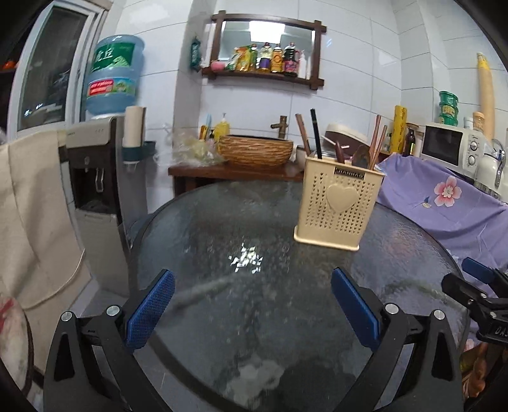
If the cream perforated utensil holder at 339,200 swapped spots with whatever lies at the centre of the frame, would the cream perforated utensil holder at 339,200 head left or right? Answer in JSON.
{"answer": "left"}
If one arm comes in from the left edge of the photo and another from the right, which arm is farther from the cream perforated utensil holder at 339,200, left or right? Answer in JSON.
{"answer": "left"}
